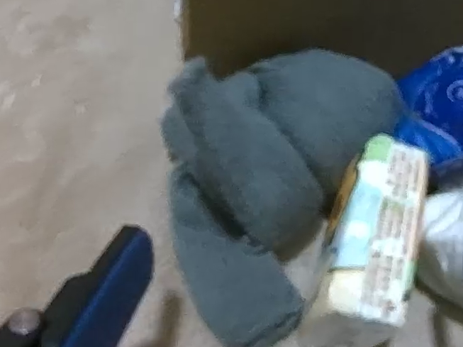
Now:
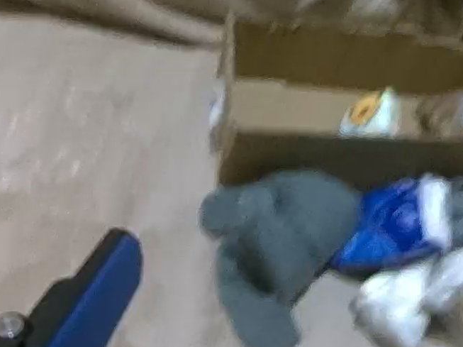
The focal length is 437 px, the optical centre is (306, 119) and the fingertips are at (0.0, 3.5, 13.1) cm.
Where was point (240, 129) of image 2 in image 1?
out of view
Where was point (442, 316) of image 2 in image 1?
out of view
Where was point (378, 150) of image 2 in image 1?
[410, 9]
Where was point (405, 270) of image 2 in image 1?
out of view
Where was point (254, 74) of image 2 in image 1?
out of view
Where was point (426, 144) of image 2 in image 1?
out of view
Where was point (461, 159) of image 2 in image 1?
out of view
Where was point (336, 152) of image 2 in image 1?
[352, 18]
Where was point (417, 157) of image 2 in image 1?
out of view
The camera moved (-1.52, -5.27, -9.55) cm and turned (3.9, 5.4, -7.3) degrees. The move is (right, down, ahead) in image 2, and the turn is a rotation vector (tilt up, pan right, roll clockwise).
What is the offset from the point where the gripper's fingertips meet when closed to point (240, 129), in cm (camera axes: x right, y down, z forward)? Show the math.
Same point in image 1: out of view, so can't triangulate
Depth ≈ 25.9 cm
Right of the camera = (x - centre x) * depth / focal length = (240 - 306) * 25.9 / 437 = -3.9 cm
Down from the camera = (y - centre y) * depth / focal length = (129 - 119) * 25.9 / 437 = 0.6 cm
From the fingertips = (right, down, depth) - fingertips = (-3.9, 0.6, 25.9) - (0.0, 3.5, 13.1) = (-3.9, -2.9, 12.8) cm
Is that point where the fingertips would close? no
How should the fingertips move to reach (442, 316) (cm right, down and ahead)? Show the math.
Same point in image 1: out of view, so can't triangulate
Depth ≈ 23.9 cm
Right of the camera ≈ 8.3 cm
Down from the camera ≈ 12.1 cm
From the fingertips = (right, down, depth) - fingertips = (8.3, 12.1, 23.9) - (0.0, 3.5, 13.1) = (8.3, 8.6, 10.8) cm
Is that point where the fingertips would close? no
